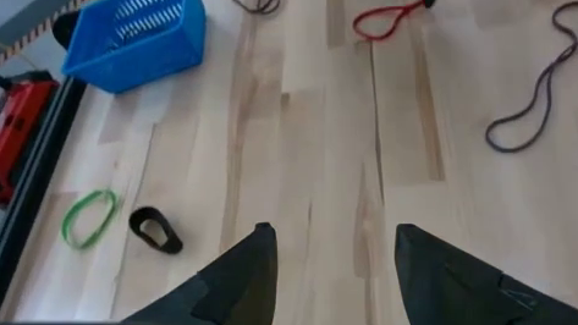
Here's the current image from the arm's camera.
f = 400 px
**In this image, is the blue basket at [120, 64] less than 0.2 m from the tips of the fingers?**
No.

